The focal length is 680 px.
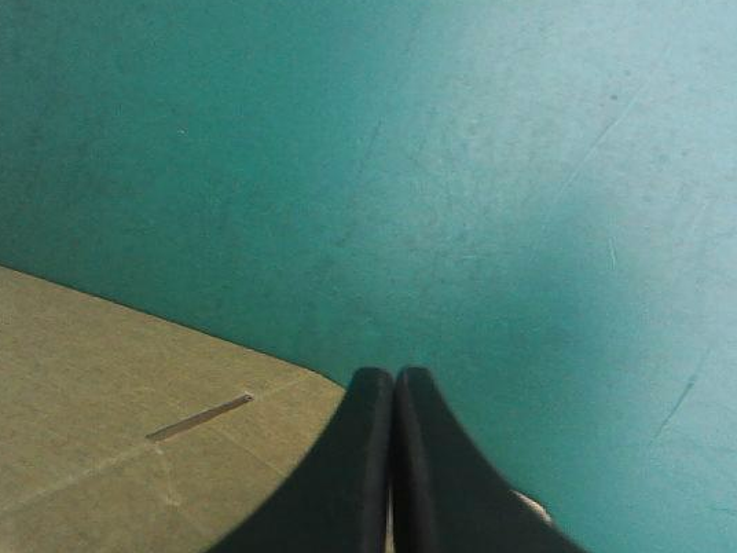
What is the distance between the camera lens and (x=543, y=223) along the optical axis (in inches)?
9.96

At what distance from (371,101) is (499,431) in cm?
13.8

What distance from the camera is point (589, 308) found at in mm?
253

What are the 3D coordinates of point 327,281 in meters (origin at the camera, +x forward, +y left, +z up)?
(0.278, 0.017, -0.002)

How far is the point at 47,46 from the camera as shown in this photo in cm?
29.9

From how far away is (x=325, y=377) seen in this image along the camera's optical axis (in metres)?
0.283

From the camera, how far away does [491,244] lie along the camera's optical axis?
0.850 feet

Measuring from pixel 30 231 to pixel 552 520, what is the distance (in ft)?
0.832

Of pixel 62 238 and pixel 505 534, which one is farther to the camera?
pixel 62 238

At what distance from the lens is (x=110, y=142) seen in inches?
11.67

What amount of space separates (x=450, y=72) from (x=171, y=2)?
0.122m

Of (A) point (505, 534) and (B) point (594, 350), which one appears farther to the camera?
(B) point (594, 350)

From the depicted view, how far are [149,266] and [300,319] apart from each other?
7.2 cm

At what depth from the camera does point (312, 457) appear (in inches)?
3.52

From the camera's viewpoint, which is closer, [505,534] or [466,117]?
[505,534]

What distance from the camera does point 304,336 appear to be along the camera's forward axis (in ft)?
0.929

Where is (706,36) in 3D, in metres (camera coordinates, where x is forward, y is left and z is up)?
(0.231, -0.117, 0.084)
